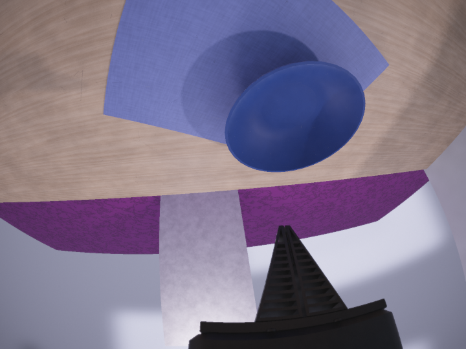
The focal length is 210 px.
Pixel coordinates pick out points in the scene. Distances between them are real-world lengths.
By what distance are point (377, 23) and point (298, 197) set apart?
2.63 metres

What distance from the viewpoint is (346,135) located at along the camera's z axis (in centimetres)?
25.0

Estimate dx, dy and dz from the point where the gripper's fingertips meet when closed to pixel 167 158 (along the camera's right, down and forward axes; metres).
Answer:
(-0.134, -0.064, 0.169)

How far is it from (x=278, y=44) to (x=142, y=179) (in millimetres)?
299

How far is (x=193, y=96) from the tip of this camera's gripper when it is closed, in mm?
171

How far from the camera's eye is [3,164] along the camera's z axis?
0.23 metres

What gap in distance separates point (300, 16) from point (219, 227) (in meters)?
1.85

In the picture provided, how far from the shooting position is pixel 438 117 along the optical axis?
28.3 centimetres

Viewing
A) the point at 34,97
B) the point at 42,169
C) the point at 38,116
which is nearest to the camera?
the point at 34,97

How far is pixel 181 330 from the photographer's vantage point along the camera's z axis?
133.8cm

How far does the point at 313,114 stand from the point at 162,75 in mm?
194

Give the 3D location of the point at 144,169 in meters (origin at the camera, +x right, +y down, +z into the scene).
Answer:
(-0.144, -0.009, 0.321)

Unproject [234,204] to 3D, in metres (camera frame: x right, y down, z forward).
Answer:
(0.016, 0.293, 2.025)

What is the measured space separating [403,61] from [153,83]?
321mm

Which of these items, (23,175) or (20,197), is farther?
(20,197)

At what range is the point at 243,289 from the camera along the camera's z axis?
1576 millimetres

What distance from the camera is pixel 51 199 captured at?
360 mm

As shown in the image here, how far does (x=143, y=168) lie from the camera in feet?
1.05

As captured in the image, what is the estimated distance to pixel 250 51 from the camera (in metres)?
0.18

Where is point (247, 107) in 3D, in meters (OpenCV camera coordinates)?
(0.017, -0.077, 0.232)

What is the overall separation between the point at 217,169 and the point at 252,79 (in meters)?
0.17

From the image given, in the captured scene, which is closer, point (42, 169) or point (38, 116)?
point (38, 116)

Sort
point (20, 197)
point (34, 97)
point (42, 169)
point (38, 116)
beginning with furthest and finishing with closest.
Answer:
point (20, 197)
point (42, 169)
point (38, 116)
point (34, 97)

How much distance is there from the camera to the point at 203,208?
6.494 feet
